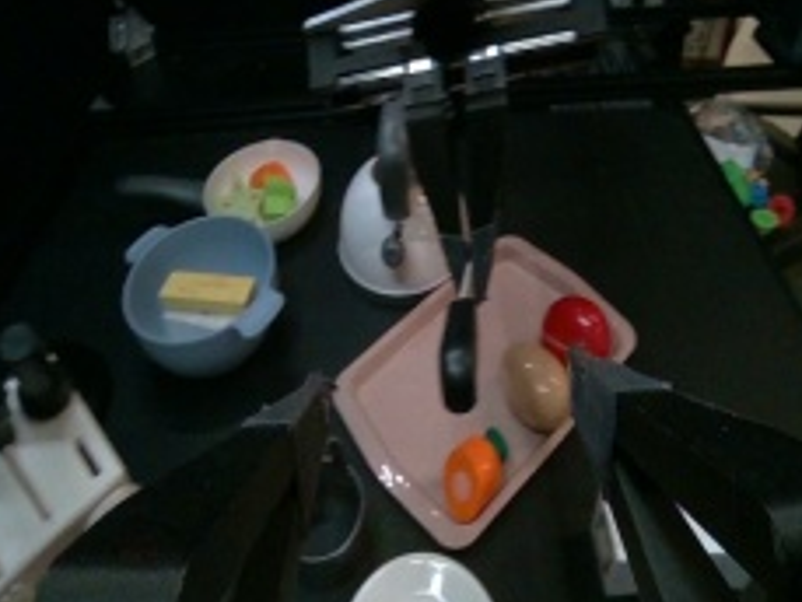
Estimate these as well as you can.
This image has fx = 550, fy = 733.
Would a small pan to the right move the fruit bowl seen at (264, 187) closer to the edge of the picture? yes
Want the red pepper seen at (583, 327) farther from the image centre? Push it from which side, left or right? left
